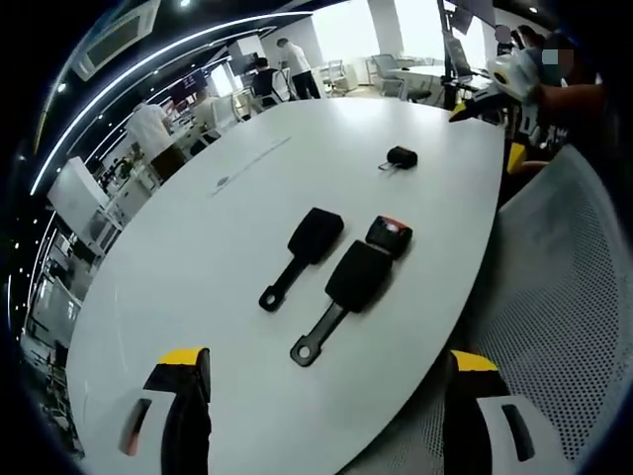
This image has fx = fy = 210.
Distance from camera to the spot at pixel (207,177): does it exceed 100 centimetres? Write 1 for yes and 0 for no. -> 0
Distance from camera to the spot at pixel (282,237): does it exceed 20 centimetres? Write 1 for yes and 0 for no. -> 1
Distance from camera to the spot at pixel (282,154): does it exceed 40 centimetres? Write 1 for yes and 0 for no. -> 1
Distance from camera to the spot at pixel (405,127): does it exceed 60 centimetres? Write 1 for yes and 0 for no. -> 0
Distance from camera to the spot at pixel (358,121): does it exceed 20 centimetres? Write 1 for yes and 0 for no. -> 1
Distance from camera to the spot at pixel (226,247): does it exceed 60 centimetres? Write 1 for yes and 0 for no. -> 0
